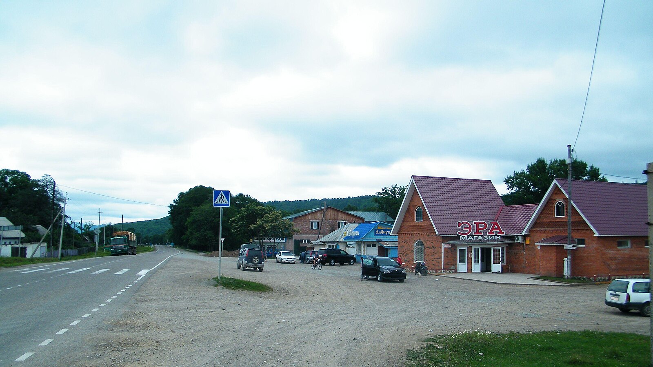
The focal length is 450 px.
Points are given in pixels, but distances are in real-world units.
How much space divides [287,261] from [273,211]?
18.4 metres

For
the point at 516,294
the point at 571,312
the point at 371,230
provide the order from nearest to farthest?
the point at 571,312, the point at 516,294, the point at 371,230

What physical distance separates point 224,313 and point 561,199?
28694 millimetres

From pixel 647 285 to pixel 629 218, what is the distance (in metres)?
17.8

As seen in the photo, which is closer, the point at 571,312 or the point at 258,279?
the point at 571,312

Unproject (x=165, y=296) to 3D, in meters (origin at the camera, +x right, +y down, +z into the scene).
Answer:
(-5.87, 4.13, 16.45)

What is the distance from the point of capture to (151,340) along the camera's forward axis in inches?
376

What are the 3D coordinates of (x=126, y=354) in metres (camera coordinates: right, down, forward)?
(-3.67, 3.16, 8.30)

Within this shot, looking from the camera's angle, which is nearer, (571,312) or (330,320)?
(330,320)

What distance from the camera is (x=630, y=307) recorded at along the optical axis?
54.3 ft

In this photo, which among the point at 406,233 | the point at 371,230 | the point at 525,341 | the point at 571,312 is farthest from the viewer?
the point at 371,230

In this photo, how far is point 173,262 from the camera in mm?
40375

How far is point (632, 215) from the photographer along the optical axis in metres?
32.6

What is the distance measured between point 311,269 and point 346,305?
87.6 feet

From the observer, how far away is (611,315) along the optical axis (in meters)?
16.5

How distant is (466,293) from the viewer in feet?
77.4

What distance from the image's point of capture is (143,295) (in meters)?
16.5

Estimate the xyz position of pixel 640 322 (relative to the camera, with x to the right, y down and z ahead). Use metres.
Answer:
(10.48, 4.64, 15.06)

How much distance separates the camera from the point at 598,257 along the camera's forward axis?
30250mm

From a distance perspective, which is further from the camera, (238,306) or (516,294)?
(516,294)

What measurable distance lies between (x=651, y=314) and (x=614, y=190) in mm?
31229

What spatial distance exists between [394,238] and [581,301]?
3335 cm

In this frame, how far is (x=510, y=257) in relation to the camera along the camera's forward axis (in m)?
37.6
